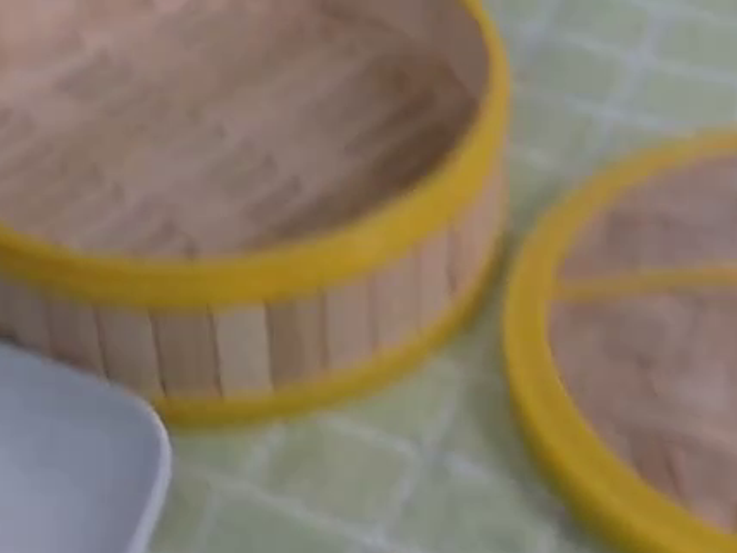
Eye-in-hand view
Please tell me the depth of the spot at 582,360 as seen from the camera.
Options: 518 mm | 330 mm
518 mm
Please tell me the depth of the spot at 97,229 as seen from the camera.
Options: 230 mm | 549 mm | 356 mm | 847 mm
549 mm
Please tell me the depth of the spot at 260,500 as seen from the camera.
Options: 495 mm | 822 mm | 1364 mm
495 mm
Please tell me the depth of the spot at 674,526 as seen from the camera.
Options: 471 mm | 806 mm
471 mm
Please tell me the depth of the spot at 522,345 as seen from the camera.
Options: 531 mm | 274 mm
531 mm
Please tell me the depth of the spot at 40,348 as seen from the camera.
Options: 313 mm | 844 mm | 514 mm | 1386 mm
514 mm
